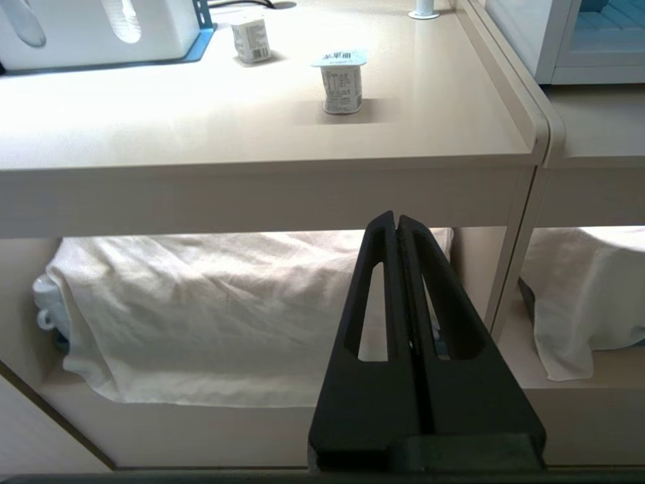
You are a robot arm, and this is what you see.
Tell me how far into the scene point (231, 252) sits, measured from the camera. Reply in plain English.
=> The distance from the camera to point (231, 252) is 81.8 centimeters.
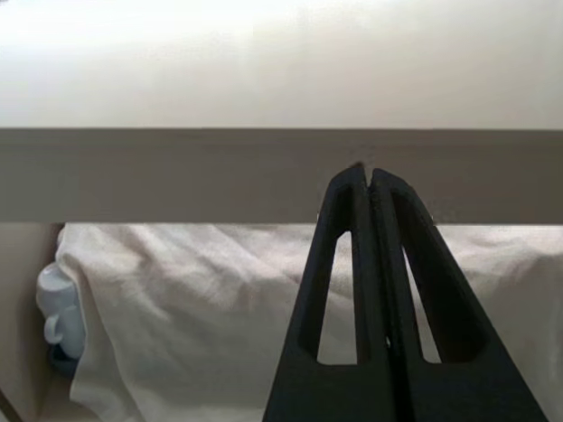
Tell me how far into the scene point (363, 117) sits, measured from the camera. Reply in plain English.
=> The distance from the camera to point (363, 117) is 42.9 centimeters.
